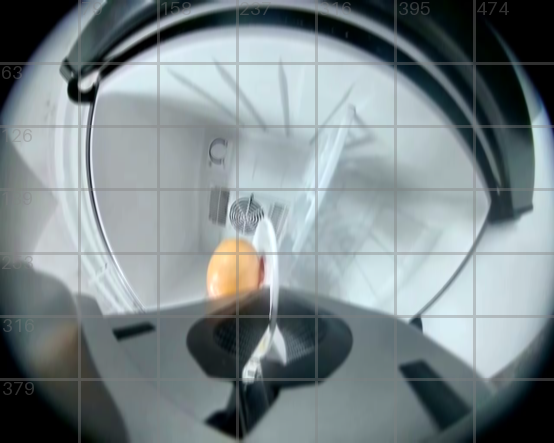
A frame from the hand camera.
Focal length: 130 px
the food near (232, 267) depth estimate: 13 cm
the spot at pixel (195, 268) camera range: 31 cm
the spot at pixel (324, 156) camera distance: 10 cm
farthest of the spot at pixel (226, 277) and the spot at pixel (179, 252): the spot at pixel (179, 252)
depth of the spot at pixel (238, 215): 29 cm
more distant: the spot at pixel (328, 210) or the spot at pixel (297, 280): the spot at pixel (297, 280)
